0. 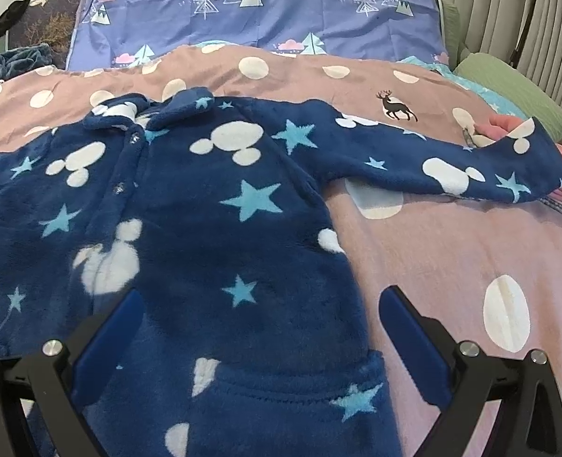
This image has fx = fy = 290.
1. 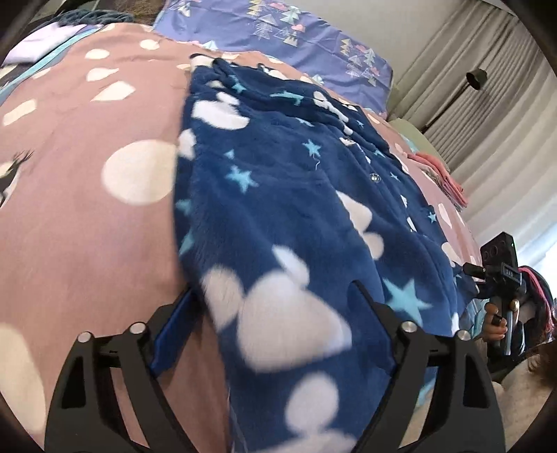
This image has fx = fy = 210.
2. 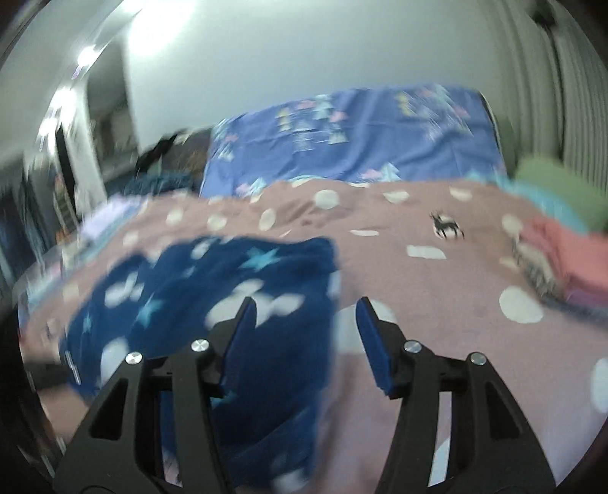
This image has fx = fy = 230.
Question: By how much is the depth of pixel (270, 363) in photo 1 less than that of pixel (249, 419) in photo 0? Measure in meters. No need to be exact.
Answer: 0.06 m

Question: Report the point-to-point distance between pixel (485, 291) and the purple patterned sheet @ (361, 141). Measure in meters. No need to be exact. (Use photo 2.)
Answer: 0.87 m

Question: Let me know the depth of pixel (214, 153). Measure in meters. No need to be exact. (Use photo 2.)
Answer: 1.15 m

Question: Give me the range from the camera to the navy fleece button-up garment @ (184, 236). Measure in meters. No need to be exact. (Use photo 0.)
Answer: 0.23 m

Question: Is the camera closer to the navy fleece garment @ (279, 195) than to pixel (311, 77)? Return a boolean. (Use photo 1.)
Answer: True

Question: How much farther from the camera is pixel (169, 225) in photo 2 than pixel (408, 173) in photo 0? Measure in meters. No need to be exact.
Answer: 0.46 m

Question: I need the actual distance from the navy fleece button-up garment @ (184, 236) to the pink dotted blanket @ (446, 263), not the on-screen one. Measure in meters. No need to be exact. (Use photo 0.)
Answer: 0.22 m

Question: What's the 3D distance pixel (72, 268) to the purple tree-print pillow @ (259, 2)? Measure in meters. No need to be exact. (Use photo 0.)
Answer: 1.01 m

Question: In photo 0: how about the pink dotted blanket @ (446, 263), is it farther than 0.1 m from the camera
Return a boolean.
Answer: True

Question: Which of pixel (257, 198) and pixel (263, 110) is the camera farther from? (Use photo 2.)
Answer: Pixel (263, 110)

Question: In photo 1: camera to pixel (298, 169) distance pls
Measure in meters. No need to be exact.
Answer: 0.19 m

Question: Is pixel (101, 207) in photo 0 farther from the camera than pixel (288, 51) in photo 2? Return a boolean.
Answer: False

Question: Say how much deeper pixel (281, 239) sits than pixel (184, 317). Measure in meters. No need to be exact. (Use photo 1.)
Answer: 0.05 m

